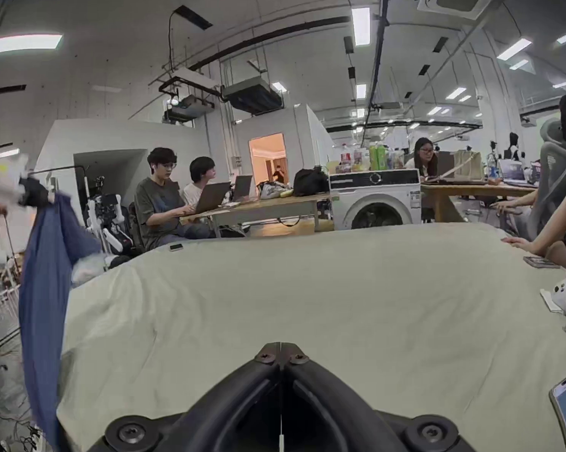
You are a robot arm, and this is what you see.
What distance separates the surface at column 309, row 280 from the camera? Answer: About 56.8 centimeters.
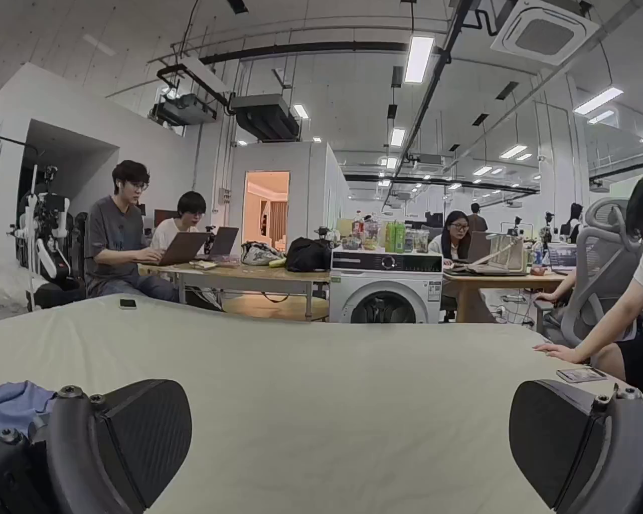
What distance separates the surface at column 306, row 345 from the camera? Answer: About 90.7 centimeters.
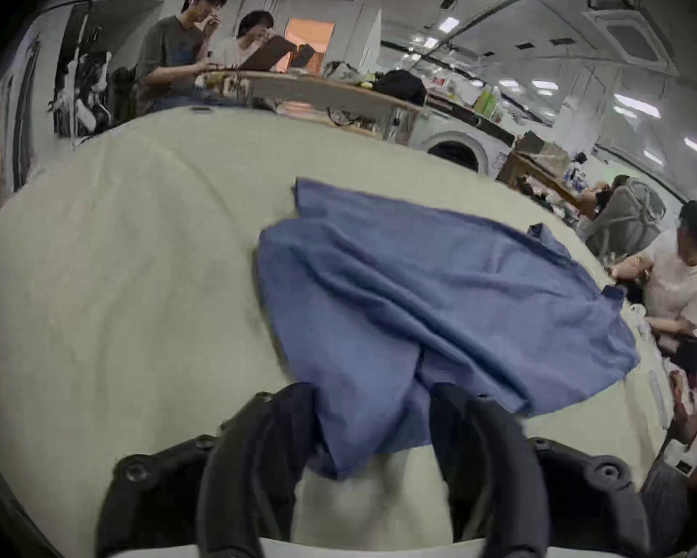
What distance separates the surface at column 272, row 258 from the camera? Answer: About 17.7 centimeters.
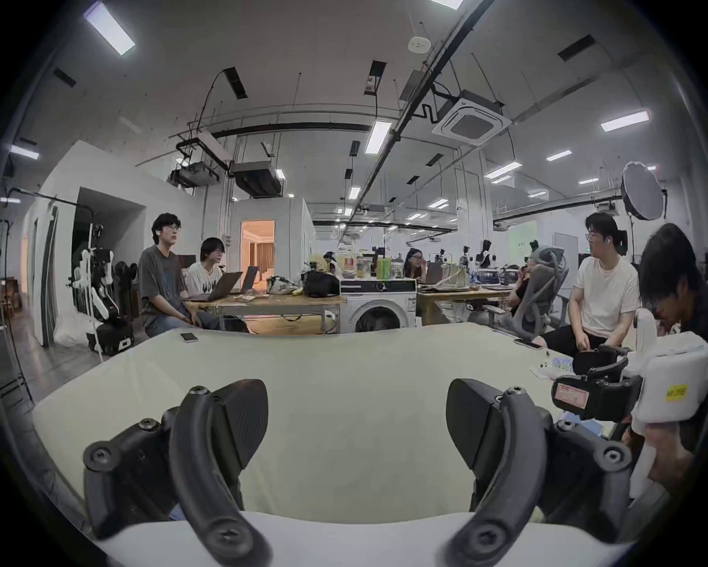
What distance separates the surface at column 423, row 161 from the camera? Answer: About 668.0 centimeters.
